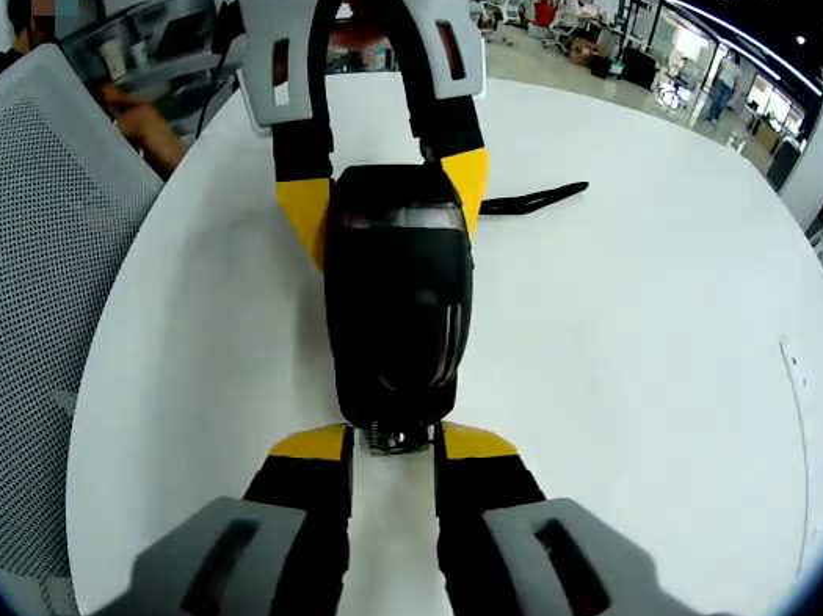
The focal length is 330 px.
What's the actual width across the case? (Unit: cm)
approximately 4.1 centimetres

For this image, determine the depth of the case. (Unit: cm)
approximately 8.8 centimetres

